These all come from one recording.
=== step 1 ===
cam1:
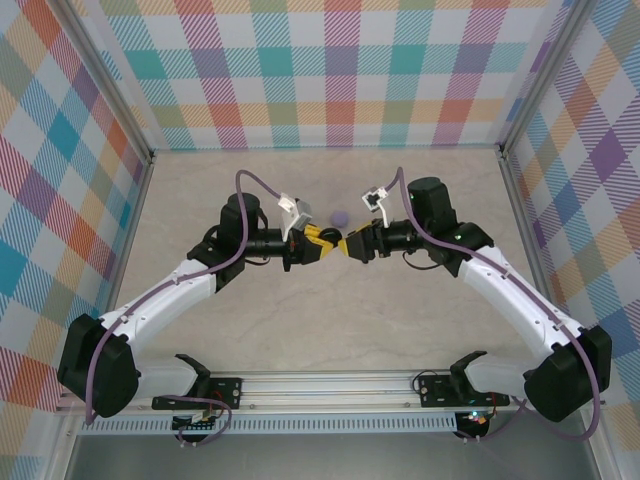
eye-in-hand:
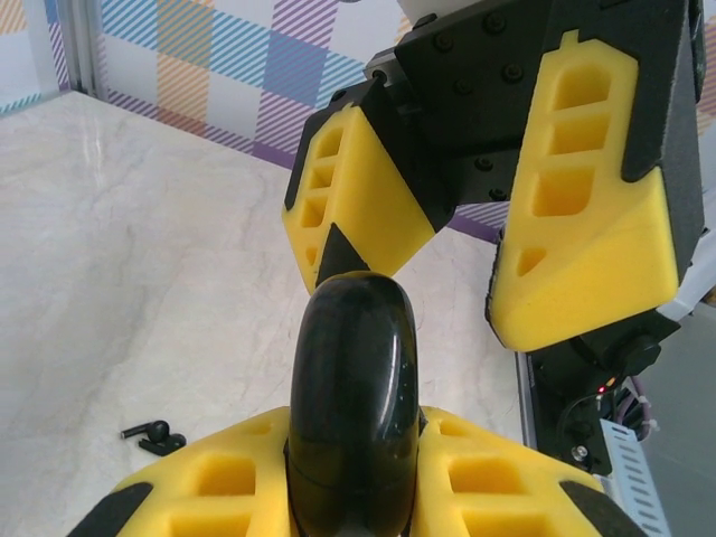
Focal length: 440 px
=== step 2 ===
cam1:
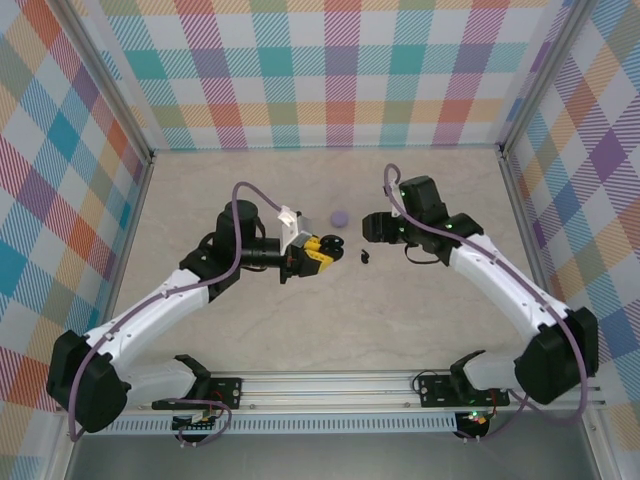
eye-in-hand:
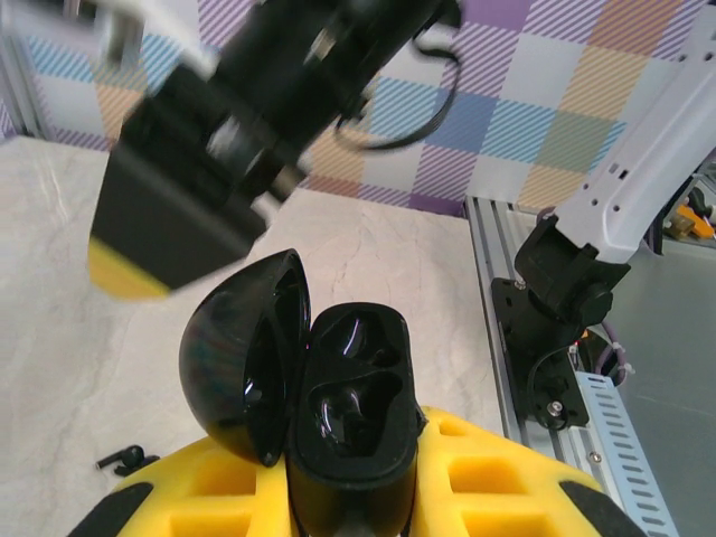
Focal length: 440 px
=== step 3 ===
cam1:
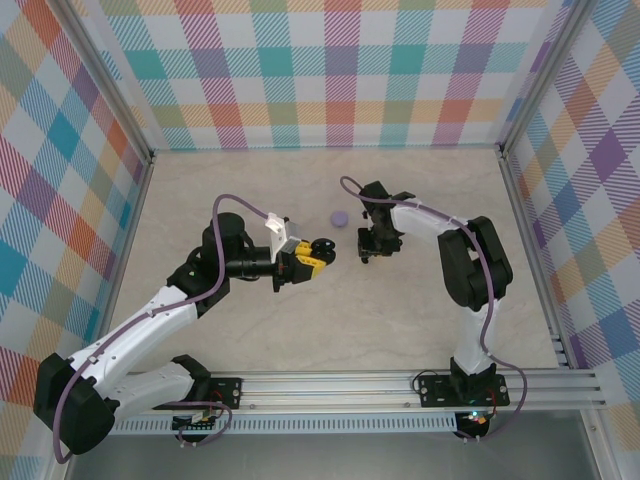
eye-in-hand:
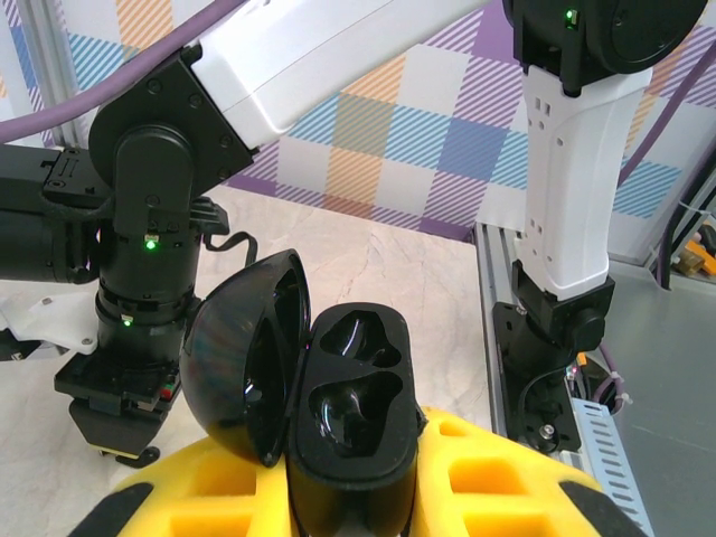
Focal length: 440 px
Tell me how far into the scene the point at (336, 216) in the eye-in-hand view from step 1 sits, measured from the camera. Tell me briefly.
Estimated at 5 inches.

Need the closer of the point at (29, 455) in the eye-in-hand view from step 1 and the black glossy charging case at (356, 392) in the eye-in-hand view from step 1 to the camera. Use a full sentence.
That would be the black glossy charging case at (356, 392) in the eye-in-hand view from step 1.

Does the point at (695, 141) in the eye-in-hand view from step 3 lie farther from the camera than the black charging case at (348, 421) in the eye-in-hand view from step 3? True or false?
True.

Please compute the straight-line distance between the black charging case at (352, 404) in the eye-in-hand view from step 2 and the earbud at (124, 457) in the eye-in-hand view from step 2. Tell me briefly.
13 inches or so.

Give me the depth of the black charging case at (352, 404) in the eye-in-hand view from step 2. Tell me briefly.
Its depth is about 3 inches.

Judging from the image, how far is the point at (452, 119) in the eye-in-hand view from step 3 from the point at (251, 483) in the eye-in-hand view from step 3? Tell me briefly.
About 27 inches.

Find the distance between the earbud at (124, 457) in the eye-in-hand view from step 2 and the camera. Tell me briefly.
Approximately 13 inches.

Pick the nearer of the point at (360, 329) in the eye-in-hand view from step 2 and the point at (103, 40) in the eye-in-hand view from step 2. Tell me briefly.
the point at (360, 329) in the eye-in-hand view from step 2

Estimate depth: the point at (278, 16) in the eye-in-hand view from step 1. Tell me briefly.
Roughly 25 inches from the viewpoint.

